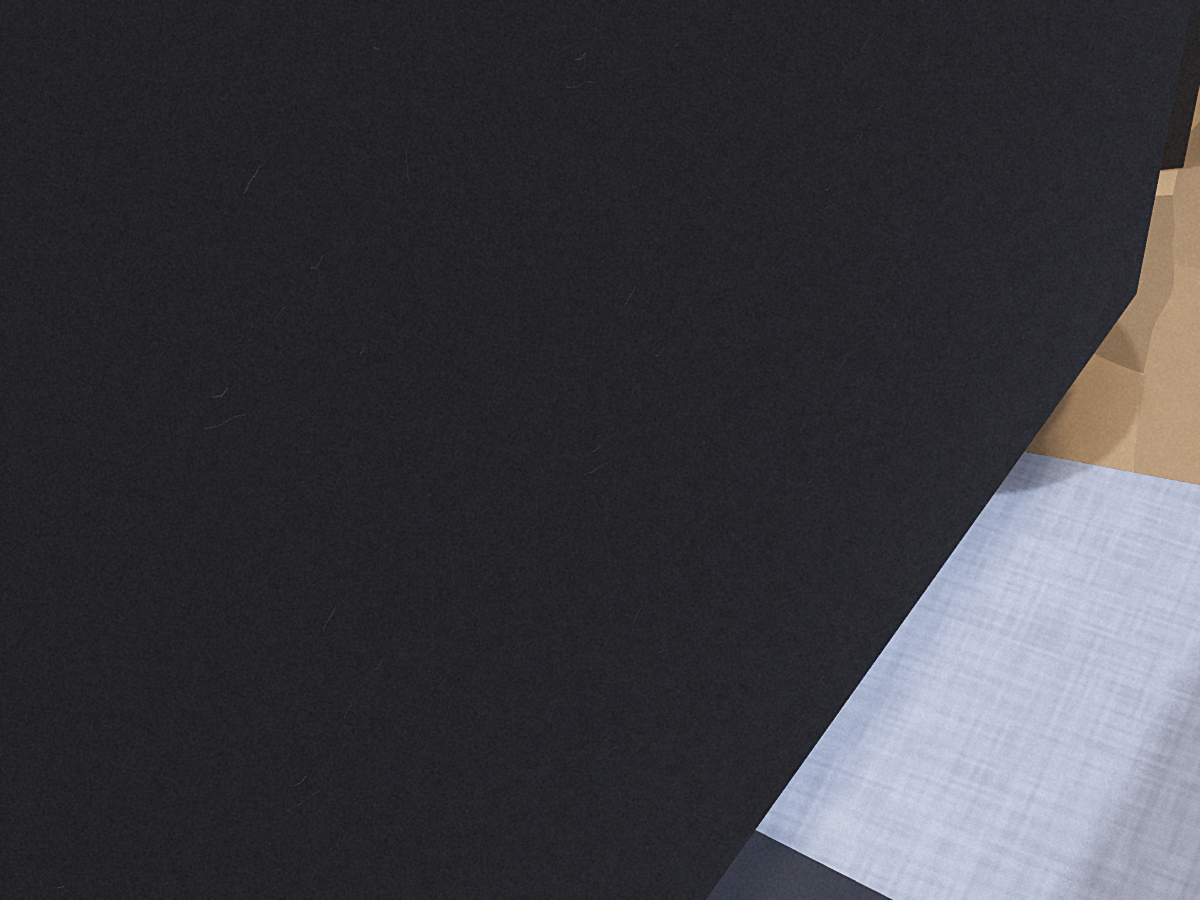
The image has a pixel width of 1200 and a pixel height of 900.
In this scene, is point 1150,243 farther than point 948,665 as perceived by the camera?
Yes

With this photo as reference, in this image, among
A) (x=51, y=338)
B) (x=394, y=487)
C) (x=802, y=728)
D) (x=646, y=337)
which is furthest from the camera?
(x=802, y=728)

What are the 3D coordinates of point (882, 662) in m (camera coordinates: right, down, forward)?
(0.087, 0.065, 0.695)

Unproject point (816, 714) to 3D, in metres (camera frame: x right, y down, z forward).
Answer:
(0.051, 0.063, 0.538)

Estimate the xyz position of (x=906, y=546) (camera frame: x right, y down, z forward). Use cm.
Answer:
(7.4, 2.3, 54.9)

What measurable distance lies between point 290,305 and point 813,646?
26.3 centimetres

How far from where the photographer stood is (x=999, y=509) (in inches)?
29.05

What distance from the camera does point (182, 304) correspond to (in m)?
0.254

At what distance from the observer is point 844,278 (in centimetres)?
43.8

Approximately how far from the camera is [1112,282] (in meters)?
0.626

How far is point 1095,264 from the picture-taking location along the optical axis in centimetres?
60.2

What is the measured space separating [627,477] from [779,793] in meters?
0.177

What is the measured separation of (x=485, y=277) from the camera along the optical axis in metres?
0.313

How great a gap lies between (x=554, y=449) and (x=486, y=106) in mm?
74

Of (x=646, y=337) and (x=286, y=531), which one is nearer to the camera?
(x=286, y=531)

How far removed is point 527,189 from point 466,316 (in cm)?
2.0

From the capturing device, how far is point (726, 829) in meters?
0.511

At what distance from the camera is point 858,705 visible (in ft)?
2.244

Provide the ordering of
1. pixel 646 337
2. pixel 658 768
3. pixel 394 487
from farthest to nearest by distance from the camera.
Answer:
pixel 658 768
pixel 646 337
pixel 394 487

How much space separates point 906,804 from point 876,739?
24mm

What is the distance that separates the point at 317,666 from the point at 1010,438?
0.319 meters

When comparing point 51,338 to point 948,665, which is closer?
point 51,338

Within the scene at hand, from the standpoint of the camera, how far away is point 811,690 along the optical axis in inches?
20.73
